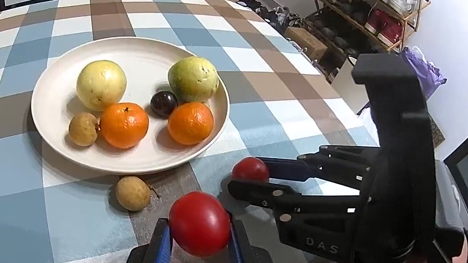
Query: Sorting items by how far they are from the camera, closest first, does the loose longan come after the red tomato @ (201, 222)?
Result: yes
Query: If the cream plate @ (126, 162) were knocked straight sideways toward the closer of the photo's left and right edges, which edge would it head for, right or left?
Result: left
